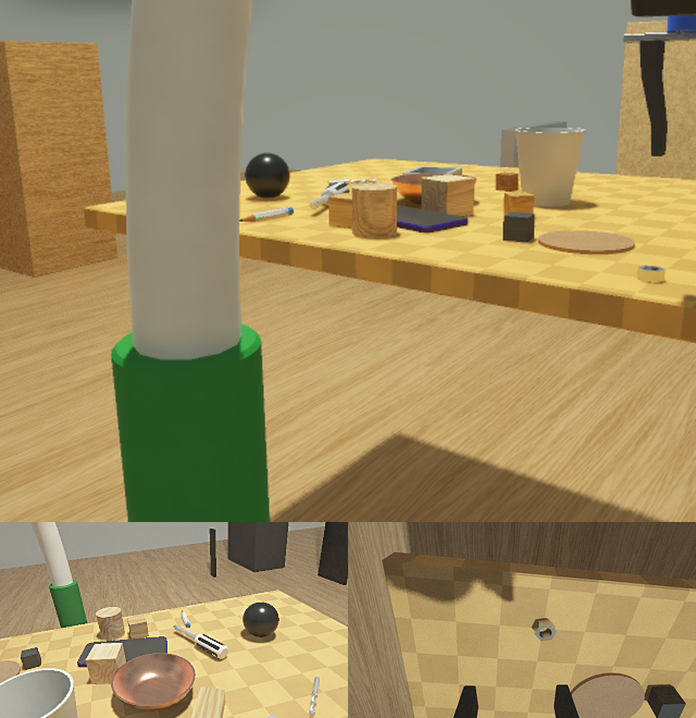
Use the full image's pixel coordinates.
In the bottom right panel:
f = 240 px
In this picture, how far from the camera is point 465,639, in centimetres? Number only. 26.3
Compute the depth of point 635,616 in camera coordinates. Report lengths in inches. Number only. 9.8
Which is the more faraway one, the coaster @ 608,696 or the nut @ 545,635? coaster
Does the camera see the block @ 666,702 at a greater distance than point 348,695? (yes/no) no
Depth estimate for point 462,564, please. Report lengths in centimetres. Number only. 22.9
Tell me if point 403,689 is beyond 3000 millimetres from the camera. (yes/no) no
